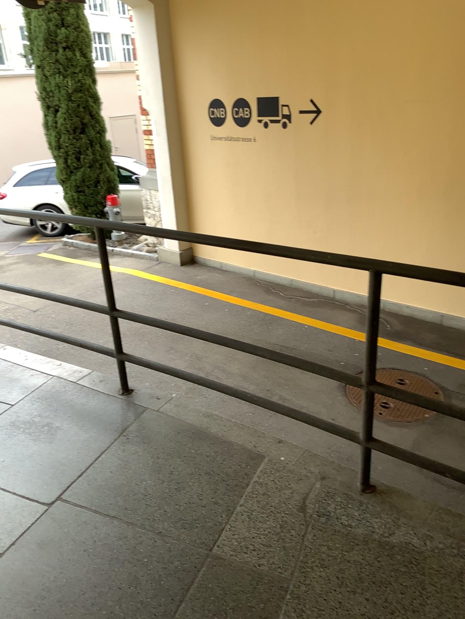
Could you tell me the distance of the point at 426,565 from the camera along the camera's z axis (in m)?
1.68

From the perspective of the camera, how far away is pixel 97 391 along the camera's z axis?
9.04 ft

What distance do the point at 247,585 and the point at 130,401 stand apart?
1233 mm

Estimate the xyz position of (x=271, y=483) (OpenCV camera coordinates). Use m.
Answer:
(0.16, 0.72, 2.05)

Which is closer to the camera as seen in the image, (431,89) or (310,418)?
(310,418)

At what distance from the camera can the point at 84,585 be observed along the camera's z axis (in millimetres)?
1681

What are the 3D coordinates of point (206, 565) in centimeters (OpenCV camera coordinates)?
(-9, 88, 172)

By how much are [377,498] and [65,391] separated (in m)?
1.69

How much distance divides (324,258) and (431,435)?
2.21 metres

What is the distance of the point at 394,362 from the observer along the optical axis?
15.1ft

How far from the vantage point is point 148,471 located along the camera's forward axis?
215cm

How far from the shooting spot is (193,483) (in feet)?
6.80

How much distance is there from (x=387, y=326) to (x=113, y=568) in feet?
12.5

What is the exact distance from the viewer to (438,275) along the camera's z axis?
1515mm

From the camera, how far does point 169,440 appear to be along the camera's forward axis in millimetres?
2342

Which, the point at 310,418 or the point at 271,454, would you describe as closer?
the point at 310,418

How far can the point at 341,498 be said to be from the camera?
6.40ft

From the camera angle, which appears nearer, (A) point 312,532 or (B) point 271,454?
(A) point 312,532

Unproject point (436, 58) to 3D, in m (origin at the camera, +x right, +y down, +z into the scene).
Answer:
(1.81, -2.17, 4.56)

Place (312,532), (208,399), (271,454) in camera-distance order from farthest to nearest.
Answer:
1. (208,399)
2. (271,454)
3. (312,532)

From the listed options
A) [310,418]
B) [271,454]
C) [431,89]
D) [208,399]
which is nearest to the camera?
[310,418]

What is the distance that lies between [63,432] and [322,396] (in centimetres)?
235

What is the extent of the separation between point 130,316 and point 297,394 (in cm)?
217
